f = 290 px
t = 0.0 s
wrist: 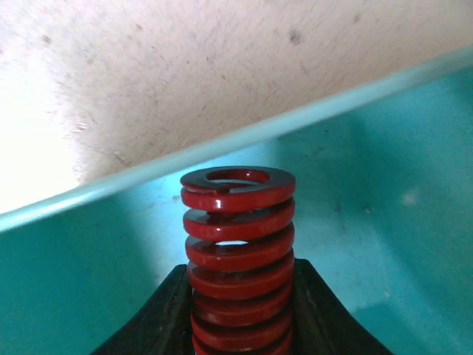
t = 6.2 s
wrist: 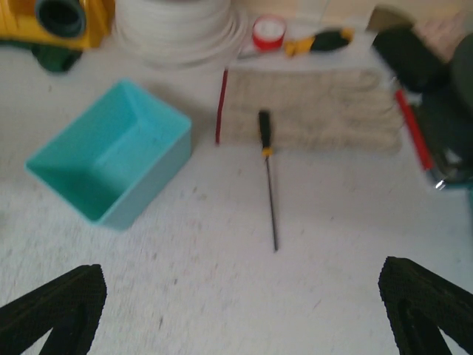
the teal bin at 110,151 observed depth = 36.9 cm.
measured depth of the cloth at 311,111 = 38.0 cm.
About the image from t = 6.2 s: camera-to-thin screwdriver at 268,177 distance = 36.3 cm.
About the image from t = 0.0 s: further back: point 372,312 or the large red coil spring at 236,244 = Point 372,312.
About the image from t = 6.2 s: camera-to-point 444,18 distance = 45.3 cm.
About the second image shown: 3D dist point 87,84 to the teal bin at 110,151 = 12.2 cm.
